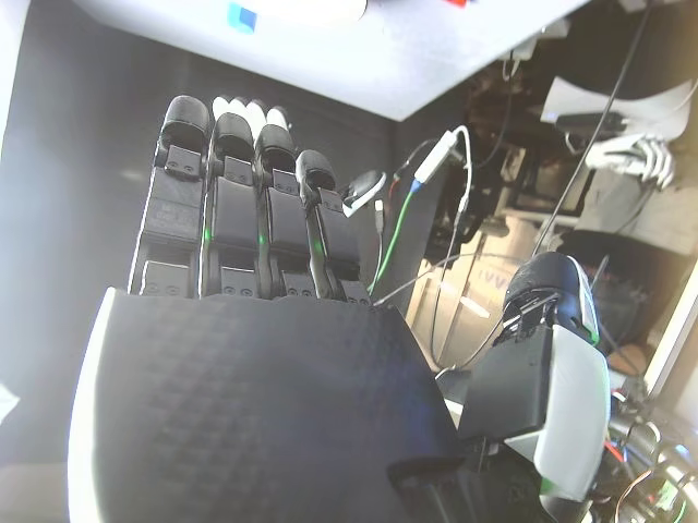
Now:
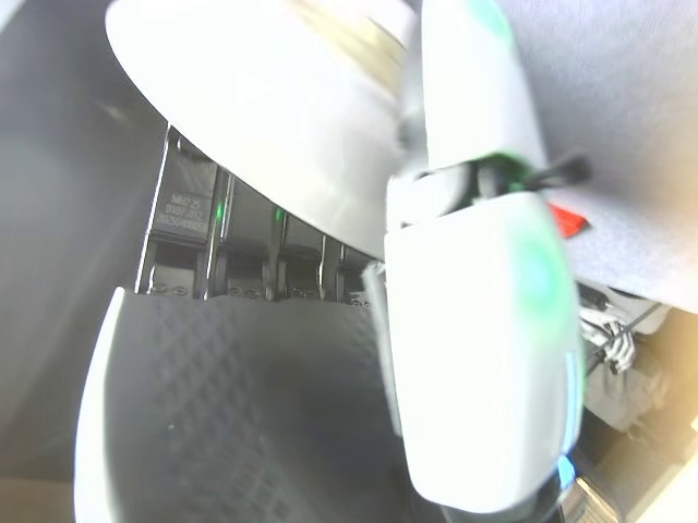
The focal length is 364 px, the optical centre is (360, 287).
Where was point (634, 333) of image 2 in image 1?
[667, 144]
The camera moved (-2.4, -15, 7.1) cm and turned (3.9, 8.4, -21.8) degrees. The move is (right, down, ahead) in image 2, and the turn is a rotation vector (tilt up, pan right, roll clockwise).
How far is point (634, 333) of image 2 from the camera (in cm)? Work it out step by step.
Same point in image 1: (667, 144)
Lens distortion: too large to triangulate
Depth ≈ 104.9 cm
